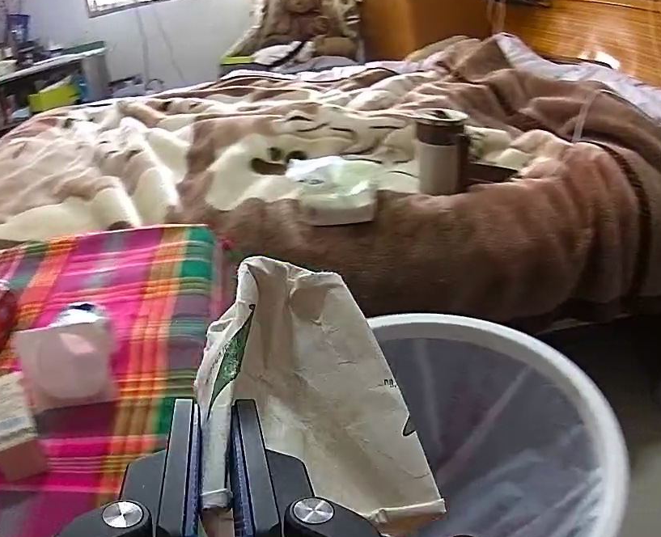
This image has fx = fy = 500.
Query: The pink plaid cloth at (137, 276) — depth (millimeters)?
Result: 436 millimeters
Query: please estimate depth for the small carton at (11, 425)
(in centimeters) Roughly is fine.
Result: 24 centimeters
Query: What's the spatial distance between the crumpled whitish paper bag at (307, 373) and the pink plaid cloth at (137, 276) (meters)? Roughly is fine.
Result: 0.34 meters
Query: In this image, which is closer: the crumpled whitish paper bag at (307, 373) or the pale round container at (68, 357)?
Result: the crumpled whitish paper bag
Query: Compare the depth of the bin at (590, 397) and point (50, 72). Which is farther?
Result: point (50, 72)
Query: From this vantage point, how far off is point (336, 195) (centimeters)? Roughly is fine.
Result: 66 centimeters
